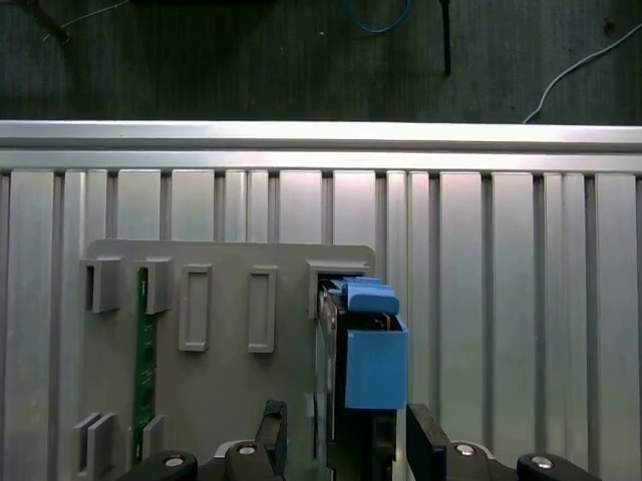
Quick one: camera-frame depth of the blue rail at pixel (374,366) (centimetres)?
13.1 cm or so.
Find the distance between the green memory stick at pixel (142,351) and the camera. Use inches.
Its depth is about 10.2 in.
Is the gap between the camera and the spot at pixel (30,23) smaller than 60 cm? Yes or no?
no
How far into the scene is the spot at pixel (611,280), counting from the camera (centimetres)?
Maybe 29.6 cm.
